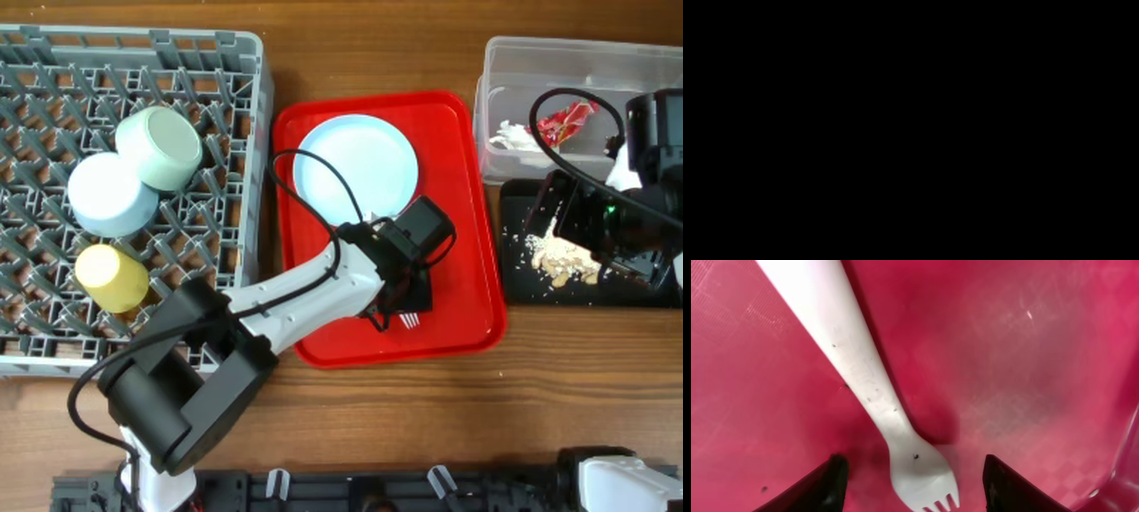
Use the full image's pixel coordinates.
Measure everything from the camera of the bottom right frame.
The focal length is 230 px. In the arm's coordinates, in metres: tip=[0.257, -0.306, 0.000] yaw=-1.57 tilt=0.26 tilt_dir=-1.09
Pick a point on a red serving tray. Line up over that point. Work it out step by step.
Red serving tray: at (1027, 365)
Where the gripper would land: (913, 467)
Error right in the picture ≈ 0.053 m
Error up in the picture ≈ 0.039 m
Picture right, in the arm's axes = (cos(yaw), sin(yaw)) = (cos(-1.57), sin(-1.57)) = (0.001, -1.000)
Picture up, in the arm's axes = (-sin(yaw), cos(yaw)) = (1.000, 0.001)
Move = error right · picture right + error up · picture up = 0.053 · (0.001, -1.000) + 0.039 · (1.000, 0.001) = (0.039, -0.053) m
Goal = tip + move = (0.257, -0.306) + (0.039, -0.053) = (0.296, -0.359) m
Distance to move = √(0.039² + (-0.053)²) = 0.066 m
Lined up before the move (within 0.02 m)? 0.066 ≥ 0.02, so no
